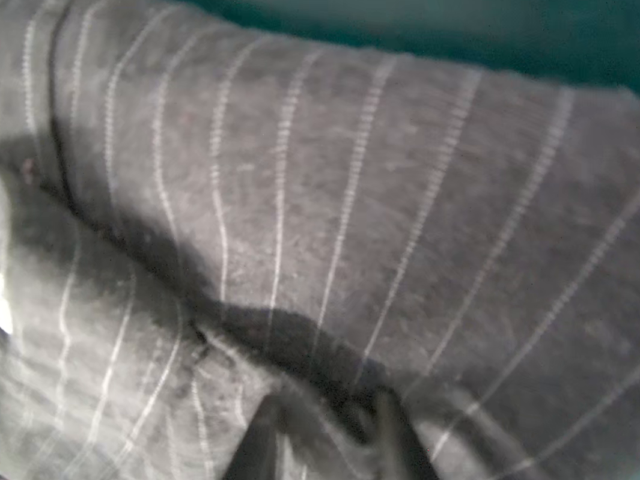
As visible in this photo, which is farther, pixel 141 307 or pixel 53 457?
pixel 53 457

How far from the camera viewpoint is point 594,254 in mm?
66

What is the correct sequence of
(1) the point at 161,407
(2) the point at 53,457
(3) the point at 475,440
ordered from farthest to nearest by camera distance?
(2) the point at 53,457 > (1) the point at 161,407 > (3) the point at 475,440

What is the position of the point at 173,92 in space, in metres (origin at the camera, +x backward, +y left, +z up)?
(-0.076, 0.029, 0.027)

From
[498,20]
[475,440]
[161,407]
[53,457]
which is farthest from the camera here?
[53,457]

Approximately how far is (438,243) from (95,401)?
100 mm

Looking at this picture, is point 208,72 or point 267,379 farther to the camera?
point 267,379

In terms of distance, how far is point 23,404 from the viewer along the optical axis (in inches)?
5.04

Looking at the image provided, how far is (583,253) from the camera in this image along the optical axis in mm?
67

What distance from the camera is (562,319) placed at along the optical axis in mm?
72

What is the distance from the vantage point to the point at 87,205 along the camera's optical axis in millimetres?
101

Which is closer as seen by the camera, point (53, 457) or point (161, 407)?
point (161, 407)

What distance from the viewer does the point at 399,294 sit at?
81mm

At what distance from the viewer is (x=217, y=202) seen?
8.5 centimetres

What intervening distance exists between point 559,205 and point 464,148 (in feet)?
0.057

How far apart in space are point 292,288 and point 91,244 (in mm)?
53

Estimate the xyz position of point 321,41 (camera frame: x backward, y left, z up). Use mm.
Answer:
(-77, 0, 37)

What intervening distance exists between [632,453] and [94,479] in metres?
0.143

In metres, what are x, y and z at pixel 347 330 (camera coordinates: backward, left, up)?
(-0.088, -0.006, -0.017)

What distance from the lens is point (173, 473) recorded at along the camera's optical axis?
4.61 inches

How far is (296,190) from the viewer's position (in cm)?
7.8

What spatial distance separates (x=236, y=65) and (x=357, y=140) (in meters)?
0.026
